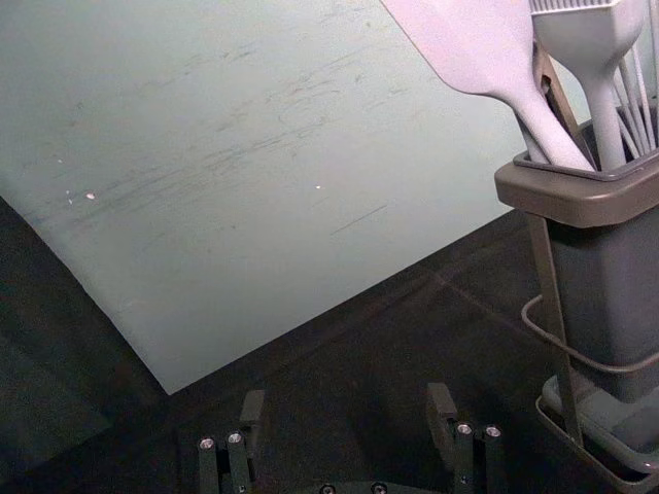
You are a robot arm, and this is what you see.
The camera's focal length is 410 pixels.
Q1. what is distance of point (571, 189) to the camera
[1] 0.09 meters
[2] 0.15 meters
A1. [2]

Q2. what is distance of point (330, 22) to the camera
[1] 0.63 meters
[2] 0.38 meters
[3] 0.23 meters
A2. [1]

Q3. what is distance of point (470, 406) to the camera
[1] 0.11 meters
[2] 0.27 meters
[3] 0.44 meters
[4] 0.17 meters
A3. [2]

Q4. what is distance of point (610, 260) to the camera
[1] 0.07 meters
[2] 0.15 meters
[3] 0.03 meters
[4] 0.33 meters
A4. [2]

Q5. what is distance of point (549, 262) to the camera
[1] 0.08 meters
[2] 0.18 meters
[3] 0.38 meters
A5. [2]

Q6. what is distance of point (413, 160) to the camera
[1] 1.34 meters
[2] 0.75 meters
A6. [2]

